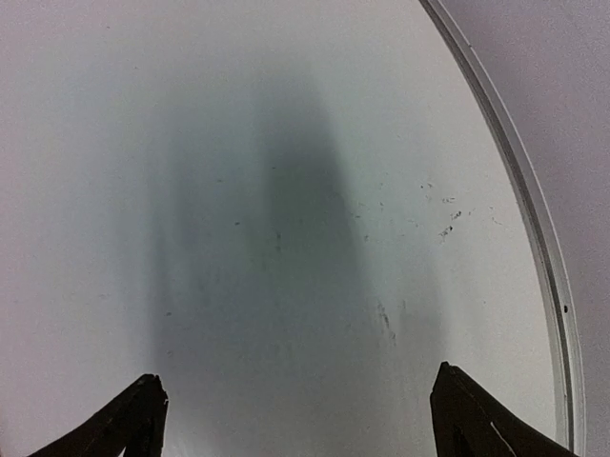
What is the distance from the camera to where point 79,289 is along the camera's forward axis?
0.151 metres

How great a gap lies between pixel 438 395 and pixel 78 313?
0.176 meters

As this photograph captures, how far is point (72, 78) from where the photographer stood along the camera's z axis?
7.41 inches

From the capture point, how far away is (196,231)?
0.519 ft

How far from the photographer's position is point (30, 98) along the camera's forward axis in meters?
0.186

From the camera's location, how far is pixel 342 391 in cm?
13.9

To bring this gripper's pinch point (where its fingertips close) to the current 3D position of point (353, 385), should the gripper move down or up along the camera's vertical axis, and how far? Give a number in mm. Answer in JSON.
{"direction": "down", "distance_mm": 21}

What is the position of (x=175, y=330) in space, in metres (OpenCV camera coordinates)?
(-0.059, 0.049, 0.146)

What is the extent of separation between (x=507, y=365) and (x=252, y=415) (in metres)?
0.134

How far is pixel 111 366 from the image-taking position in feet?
0.464

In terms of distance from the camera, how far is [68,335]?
5.69 inches

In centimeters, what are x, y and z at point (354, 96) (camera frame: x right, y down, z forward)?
(3.2, -7.6, 17.7)

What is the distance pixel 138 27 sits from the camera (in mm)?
198

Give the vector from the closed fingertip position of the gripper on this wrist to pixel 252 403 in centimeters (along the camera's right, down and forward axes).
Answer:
(-2.1, 3.0, 4.5)

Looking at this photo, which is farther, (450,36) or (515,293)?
(450,36)

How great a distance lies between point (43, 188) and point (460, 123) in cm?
26.4

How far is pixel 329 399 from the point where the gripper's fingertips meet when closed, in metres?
0.055

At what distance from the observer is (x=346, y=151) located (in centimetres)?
16.8

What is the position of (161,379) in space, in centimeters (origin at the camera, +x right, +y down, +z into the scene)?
(-6.7, 7.4, 14.0)

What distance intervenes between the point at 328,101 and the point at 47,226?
18.5 cm

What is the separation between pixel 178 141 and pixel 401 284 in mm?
141

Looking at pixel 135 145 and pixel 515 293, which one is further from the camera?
pixel 135 145

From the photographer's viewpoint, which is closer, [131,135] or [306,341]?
[306,341]

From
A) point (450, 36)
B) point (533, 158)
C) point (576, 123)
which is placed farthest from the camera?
point (450, 36)

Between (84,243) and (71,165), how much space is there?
0.055 m

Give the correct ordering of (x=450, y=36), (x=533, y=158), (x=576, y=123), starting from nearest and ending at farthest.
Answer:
(x=576, y=123)
(x=533, y=158)
(x=450, y=36)

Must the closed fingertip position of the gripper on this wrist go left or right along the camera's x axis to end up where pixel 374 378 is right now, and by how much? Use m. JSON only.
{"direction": "right", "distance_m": 0.036}
